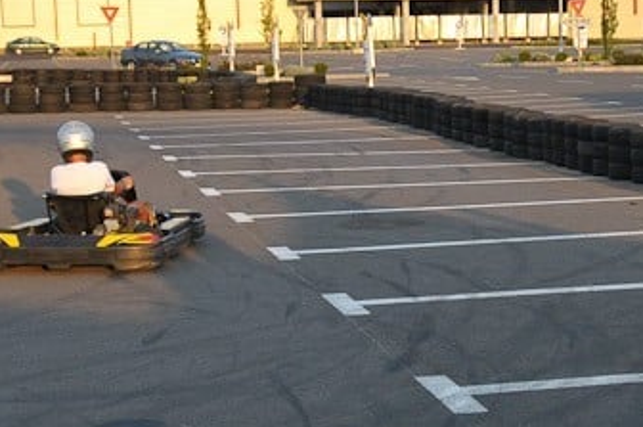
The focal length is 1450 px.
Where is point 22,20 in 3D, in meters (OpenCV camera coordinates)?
(-16.23, -10.49, 80.37)

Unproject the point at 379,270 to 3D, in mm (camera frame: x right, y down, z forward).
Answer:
(467, 459, 11550)

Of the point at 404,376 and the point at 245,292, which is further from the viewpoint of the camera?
the point at 245,292

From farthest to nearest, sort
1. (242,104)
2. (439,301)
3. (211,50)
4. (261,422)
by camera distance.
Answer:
(211,50) → (242,104) → (439,301) → (261,422)

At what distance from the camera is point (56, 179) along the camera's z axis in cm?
1238

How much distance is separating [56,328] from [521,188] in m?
8.26

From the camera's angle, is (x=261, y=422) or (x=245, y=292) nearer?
(x=261, y=422)

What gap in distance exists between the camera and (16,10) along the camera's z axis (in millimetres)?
80537

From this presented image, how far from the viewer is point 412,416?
7.20 meters

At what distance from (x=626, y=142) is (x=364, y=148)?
6.49 metres

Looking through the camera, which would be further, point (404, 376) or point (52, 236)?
point (52, 236)

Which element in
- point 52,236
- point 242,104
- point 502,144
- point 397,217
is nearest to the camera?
point 52,236

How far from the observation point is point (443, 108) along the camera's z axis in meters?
24.5

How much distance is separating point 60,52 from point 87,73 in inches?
1352

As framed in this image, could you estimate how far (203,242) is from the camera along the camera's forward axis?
13.5 m

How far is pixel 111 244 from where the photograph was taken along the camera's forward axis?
11.8 metres

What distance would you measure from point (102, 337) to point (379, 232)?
473 cm

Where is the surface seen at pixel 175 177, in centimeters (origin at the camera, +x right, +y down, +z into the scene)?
(-198, -49, 1986)

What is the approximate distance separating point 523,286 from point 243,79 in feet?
90.8

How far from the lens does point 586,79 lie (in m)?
43.0

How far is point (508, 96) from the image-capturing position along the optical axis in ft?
115

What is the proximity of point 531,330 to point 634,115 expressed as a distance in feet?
61.9

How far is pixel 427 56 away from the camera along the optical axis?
225ft
